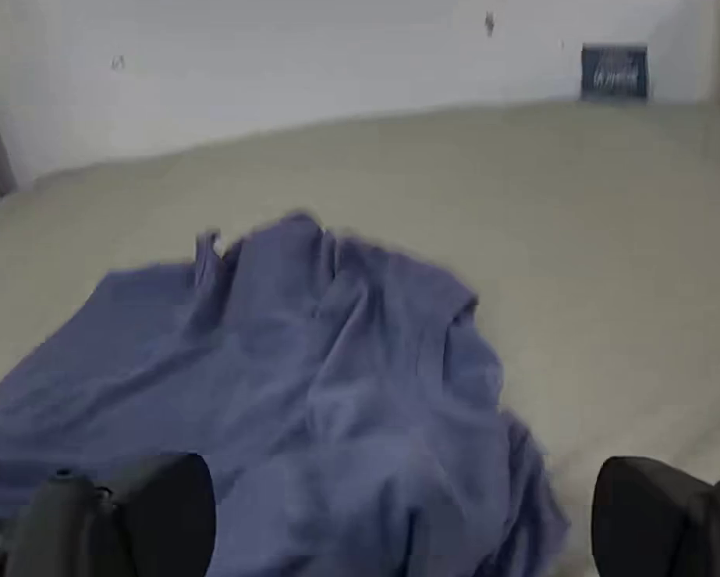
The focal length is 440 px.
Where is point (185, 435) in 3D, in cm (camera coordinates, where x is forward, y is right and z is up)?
(26.9, -11.5, -9.6)

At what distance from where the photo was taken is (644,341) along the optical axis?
274mm

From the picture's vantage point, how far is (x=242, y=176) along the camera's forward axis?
72.1 cm

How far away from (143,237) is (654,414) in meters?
0.620

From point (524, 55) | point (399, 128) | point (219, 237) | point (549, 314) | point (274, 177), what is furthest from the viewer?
point (524, 55)

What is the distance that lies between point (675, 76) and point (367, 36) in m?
0.783

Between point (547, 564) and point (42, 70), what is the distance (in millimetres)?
1579

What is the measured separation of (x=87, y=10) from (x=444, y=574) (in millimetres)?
1406

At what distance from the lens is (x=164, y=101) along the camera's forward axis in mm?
1060

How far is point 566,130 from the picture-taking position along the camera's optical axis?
0.665m

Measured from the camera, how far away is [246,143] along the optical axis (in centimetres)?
93.8

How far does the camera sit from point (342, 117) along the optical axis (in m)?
1.033

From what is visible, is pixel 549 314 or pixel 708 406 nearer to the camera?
pixel 708 406

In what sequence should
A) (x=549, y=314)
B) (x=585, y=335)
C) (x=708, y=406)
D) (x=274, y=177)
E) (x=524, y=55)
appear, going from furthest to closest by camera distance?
(x=524, y=55) → (x=274, y=177) → (x=549, y=314) → (x=585, y=335) → (x=708, y=406)

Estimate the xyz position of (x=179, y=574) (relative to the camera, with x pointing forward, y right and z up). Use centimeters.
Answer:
(7.3, -3.7, -5.6)

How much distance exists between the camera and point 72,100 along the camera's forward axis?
1.080 metres

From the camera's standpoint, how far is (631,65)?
84.4 cm

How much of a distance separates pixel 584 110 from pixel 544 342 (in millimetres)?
683

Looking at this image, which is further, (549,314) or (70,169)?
(70,169)

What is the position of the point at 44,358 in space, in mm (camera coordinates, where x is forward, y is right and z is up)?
(371, -316, -74)

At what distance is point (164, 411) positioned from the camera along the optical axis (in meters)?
0.303

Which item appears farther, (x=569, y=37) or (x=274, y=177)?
(x=569, y=37)

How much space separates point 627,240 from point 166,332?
439 mm
